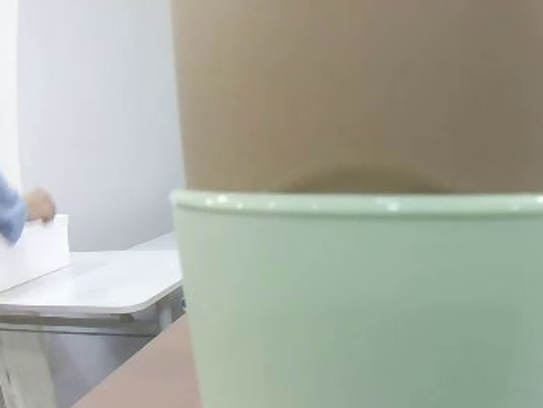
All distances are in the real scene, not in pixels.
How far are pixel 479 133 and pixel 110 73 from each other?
2.671 meters

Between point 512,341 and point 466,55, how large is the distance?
38 mm

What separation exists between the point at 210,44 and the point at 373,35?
0.024 meters

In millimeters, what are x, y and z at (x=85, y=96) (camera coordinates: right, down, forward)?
(-789, -463, 2319)

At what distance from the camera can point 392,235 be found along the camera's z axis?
6.7cm

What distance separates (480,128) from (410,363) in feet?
0.104

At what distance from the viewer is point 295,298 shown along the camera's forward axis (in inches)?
2.89

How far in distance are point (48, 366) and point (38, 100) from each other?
0.959 meters

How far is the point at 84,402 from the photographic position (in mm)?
630

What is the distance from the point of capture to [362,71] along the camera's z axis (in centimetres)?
6.9

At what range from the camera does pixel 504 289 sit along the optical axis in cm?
6.8

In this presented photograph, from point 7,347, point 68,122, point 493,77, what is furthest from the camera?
point 68,122

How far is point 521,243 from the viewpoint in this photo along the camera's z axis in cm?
6.7

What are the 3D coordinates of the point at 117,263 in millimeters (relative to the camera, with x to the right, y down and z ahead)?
(-451, 166, 1617)

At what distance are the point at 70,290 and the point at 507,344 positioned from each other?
1.339m

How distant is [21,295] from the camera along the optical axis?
1270 mm

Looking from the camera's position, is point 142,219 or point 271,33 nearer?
point 271,33

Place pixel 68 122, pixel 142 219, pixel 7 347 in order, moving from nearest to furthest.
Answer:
pixel 7 347, pixel 68 122, pixel 142 219

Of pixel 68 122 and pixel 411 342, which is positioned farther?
pixel 68 122

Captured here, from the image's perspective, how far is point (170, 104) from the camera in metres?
3.283

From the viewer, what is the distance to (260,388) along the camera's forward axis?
0.080 metres

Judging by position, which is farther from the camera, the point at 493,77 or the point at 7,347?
the point at 7,347

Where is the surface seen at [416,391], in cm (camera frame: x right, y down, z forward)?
(1.9, 2.5, 7.1)
